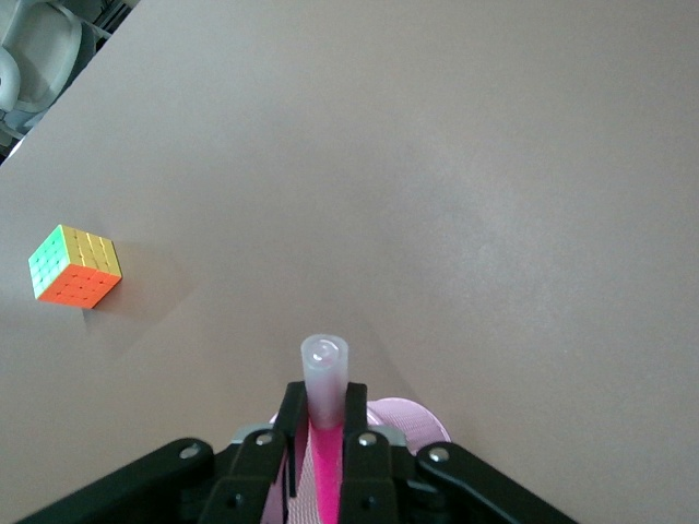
Ranking the point at (111, 106) and the point at (642, 155) by depth, the farther comes out as the point at (111, 106).
Ranking the point at (294, 114) and the point at (438, 403) by depth, the farther comes out as the point at (294, 114).
Ranking the point at (419, 68) and the point at (647, 349) by depth, the farther comes out as the point at (419, 68).
The point at (647, 349) and the point at (294, 114) sit about 34.2 cm from each other.
The camera sees the point at (541, 464) at a depth of 24.5 cm.
A string stretched from the point at (541, 464) to the point at (111, 106) would measure 64.6 cm.
